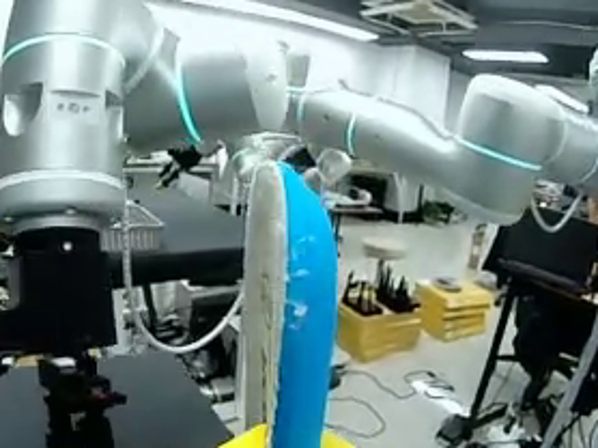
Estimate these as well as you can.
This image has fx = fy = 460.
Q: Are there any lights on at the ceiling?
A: Yes, several bright ceiling lights are on.
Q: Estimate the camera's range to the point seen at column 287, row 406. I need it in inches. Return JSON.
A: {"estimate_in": 3.3}
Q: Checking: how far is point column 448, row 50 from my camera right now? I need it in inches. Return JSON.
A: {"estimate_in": 244.4}
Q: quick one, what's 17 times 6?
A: 17 times 6 is 102.
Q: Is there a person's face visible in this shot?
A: No, no face in view.
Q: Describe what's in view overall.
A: A lab-like indoor space with silver robot arms marked by glowing cyan rings. In front, yellow gripper fingers at the bottom edge are by an upright, elongated object that's blue on one side and whitish on the other. Behind it are dark tables, yellowish boxes and loose cables on a pale floor.
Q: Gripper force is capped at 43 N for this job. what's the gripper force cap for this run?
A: The gripper force is capped at 43 N.
